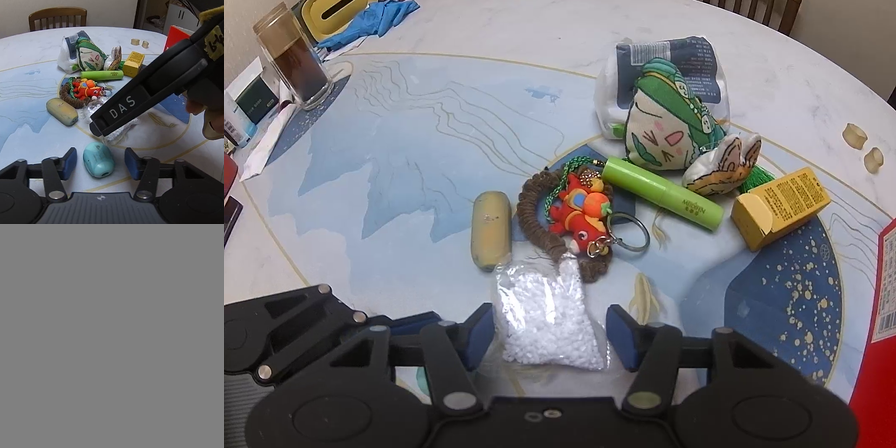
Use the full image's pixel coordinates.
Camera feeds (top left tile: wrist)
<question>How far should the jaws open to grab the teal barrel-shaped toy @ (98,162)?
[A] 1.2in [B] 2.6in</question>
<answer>[A] 1.2in</answer>
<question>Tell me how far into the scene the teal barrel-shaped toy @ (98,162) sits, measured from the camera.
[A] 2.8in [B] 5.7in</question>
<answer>[B] 5.7in</answer>
